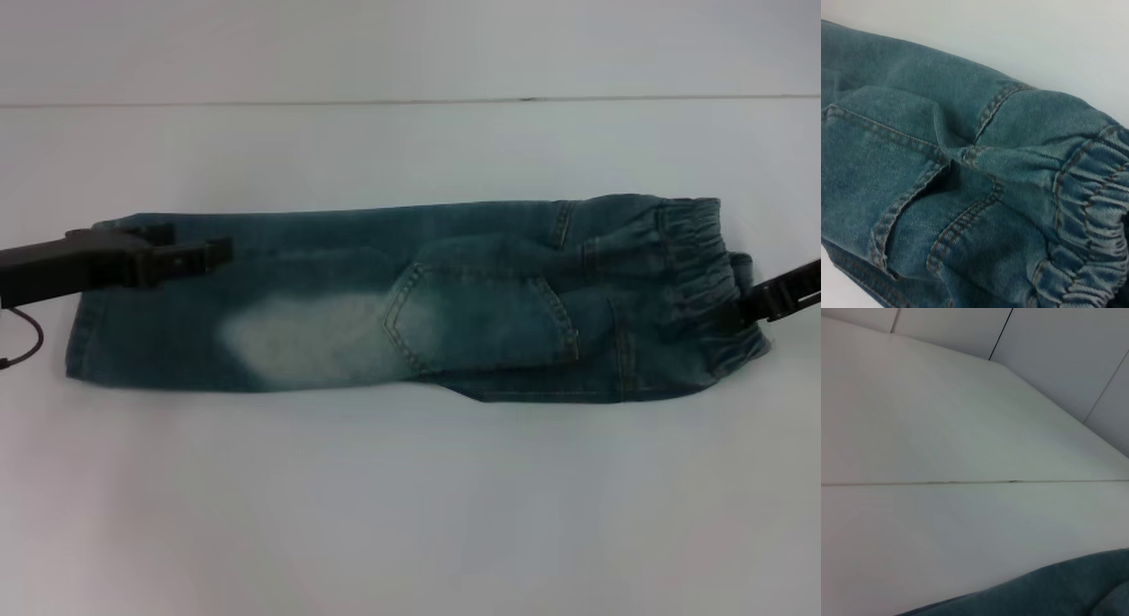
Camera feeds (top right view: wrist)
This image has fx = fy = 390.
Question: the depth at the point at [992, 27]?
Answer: Estimated at 34.0cm.

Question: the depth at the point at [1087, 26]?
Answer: Estimated at 30.7cm.

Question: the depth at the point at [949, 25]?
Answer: Estimated at 36.0cm.

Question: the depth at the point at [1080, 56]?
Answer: Estimated at 29.6cm.

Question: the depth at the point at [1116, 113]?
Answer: Estimated at 26.8cm.

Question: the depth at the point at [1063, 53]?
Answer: Estimated at 30.3cm.

